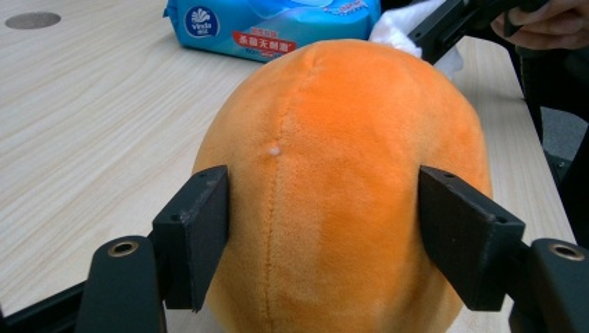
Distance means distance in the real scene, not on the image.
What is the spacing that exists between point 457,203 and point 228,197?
5.9 centimetres

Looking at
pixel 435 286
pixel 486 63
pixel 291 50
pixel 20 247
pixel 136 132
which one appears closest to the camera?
pixel 435 286

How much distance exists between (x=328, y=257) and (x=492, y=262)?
1.38 inches

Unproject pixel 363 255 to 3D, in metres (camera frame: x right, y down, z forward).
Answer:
(0.017, 0.022, 0.073)

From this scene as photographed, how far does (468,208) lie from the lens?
6.7 centimetres

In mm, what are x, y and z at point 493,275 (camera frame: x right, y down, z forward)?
(43, 23, 64)

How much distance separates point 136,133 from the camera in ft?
0.712

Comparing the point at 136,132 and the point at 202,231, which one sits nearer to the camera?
the point at 202,231

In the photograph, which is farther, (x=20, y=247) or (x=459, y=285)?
(x=20, y=247)

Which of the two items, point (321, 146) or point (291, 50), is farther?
point (291, 50)

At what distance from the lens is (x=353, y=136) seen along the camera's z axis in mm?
78

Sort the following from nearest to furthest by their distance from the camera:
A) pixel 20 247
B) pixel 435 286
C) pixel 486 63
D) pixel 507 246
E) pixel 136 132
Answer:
pixel 507 246
pixel 435 286
pixel 20 247
pixel 136 132
pixel 486 63

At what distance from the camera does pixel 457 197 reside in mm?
70

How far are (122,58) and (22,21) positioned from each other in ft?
0.470

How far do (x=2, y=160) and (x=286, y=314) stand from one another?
22.0 centimetres

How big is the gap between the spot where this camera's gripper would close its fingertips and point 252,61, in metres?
0.228

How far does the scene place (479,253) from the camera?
64 millimetres

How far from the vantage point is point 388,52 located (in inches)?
3.93

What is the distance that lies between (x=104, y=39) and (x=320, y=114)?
0.330 metres

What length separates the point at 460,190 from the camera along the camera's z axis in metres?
0.073

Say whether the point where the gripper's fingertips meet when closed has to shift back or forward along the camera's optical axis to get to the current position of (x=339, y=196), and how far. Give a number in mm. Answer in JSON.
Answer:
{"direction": "back", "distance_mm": 39}

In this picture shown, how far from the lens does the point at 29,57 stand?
0.274 metres

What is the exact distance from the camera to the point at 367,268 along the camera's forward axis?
7.3 centimetres

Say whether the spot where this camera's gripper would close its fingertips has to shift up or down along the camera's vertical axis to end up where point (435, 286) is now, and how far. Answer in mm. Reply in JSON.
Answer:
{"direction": "down", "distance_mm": 26}

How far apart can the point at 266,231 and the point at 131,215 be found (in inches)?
5.06

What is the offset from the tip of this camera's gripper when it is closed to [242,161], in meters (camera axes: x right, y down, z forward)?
(-0.024, -0.009, -0.029)

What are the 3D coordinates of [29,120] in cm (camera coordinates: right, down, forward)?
(-19.2, -3.4, 21.6)
